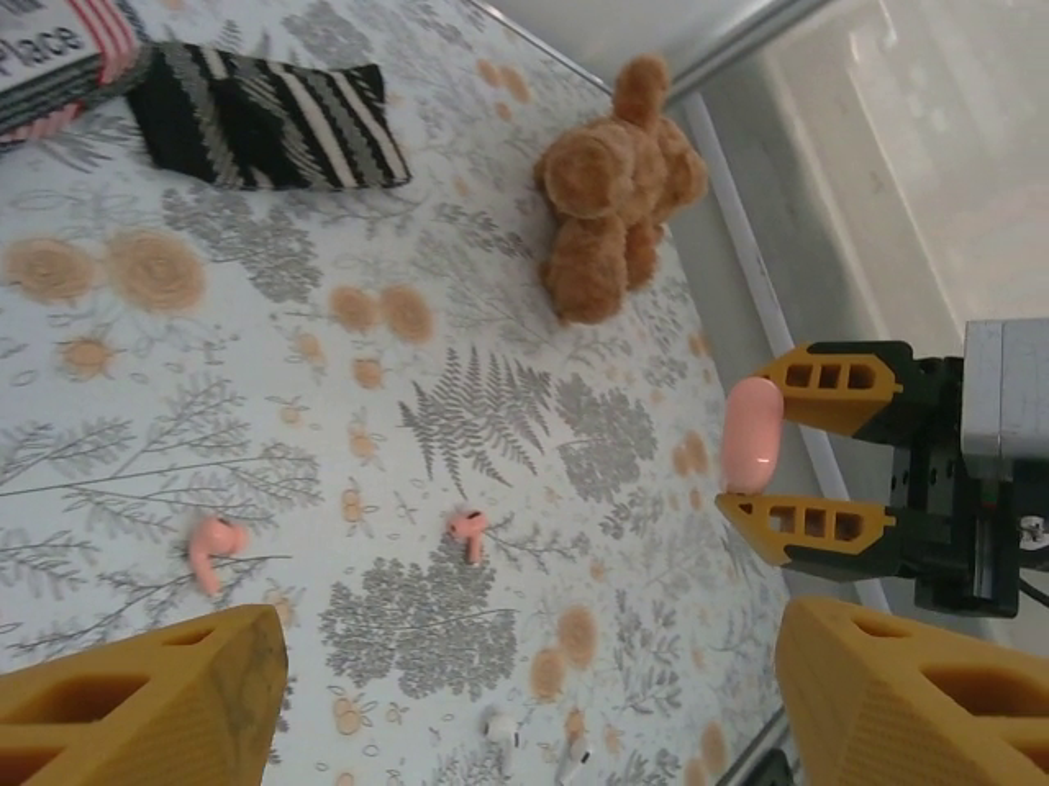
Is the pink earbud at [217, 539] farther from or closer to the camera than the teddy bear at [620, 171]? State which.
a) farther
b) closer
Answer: b
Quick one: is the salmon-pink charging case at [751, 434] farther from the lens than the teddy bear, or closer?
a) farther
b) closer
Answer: b
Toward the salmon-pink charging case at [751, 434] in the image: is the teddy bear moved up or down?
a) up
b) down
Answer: b
